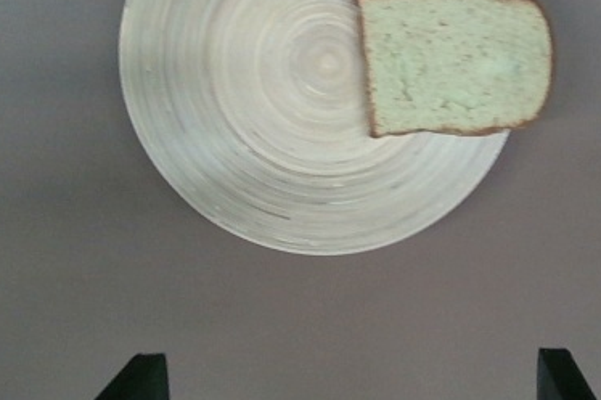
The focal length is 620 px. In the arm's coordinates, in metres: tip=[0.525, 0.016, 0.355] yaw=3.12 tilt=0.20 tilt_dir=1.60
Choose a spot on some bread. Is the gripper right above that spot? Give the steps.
Bread: at (460, 57)
Going straight down, the gripper lands at: (377, 86)
Gap right in the image ≈ 0.062 m
Gap up in the image ≈ 0.024 m
Image right, in the arm's axes = (cos(yaw), sin(yaw)) = (cos(3.12), sin(3.12)) = (-1.000, 0.022)
Image up, in the arm's axes = (-sin(yaw), cos(yaw)) = (-0.022, -1.000)
Move = gap right * image right + gap up * image up = 0.062 * (-1.000, 0.022) + 0.024 * (-0.022, -1.000) = (-0.063, -0.023) m
New position = tip + move = (0.525, 0.016) + (-0.063, -0.023) = (0.462, -0.007) m
Distance to move = sqrt((-0.063)^2 + (-0.023)^2) = 0.067 m
Lined up (within 0.02 m)? 0.067 >= 0.02, so no
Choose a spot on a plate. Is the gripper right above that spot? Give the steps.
Plate: at (241, 73)
Going straight down, the gripper lands at: (377, 86)
Gap right in the image ≈ -0.109 m
Gap up in the image ≈ 0.009 m
Image right, in the arm's axes = (cos(yaw), sin(yaw)) = (cos(3.12), sin(3.12)) = (-1.000, 0.022)
Image up, in the arm's axes = (-sin(yaw), cos(yaw)) = (-0.022, -1.000)
Move = gap right * image right + gap up * image up = -0.109 * (-1.000, 0.022) + 0.009 * (-0.022, -1.000) = (0.109, -0.011) m
New position = tip + move = (0.525, 0.016) + (0.109, -0.011) = (0.634, 0.005) m
Distance to move = sqrt(0.109^2 + (-0.011)^2) = 0.110 m
Lined up (within 0.02 m)? 0.110 >= 0.02, so no
